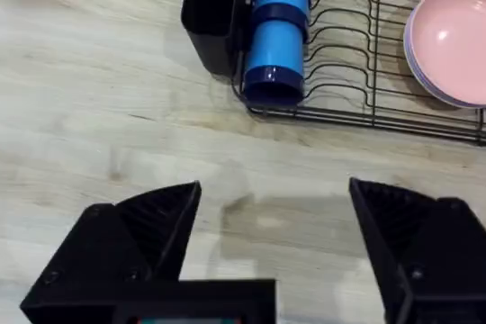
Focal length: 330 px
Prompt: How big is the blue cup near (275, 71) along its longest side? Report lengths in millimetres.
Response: Roughly 99 millimetres

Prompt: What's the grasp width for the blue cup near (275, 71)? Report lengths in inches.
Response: Roughly 2.6 inches

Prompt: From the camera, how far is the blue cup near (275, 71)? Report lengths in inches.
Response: Roughly 14.6 inches

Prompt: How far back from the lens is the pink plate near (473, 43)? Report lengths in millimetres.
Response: Roughly 466 millimetres

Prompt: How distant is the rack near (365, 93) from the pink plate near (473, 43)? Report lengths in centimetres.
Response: Roughly 16.6 centimetres

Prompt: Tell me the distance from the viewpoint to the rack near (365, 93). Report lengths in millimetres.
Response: Roughly 476 millimetres

